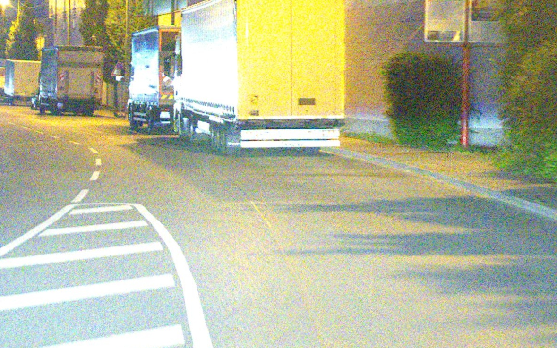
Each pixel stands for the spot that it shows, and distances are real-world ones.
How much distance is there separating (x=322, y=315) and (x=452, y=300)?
55.2 inches

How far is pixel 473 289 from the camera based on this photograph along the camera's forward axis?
1309 cm

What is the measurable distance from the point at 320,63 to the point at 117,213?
58.9ft

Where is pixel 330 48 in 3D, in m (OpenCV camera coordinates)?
(1.22, -2.90, 37.82)

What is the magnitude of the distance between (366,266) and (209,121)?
33824 millimetres

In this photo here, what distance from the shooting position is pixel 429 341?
33.8 ft

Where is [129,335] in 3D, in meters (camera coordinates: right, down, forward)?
(-0.95, 1.03, 10.32)

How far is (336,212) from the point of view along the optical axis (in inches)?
818

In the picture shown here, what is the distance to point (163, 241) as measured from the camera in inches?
657

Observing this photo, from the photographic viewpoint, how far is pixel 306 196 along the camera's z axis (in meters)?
23.8

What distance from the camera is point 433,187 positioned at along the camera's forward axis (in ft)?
84.3

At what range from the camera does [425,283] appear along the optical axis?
13455 mm

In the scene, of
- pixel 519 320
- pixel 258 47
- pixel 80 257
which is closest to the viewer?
pixel 519 320

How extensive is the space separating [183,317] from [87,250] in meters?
4.59

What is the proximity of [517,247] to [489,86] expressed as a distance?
81.2 ft

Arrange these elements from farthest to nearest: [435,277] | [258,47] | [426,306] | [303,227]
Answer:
[258,47], [303,227], [435,277], [426,306]

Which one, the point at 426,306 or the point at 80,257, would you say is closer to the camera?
the point at 426,306

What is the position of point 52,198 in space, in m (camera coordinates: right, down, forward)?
(-3.26, 0.35, 23.25)

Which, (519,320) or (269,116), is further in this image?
(269,116)

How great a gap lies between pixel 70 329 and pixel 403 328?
2.21m

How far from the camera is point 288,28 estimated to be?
37657mm

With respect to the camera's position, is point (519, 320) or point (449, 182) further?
point (449, 182)

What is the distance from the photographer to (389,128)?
47.2 meters
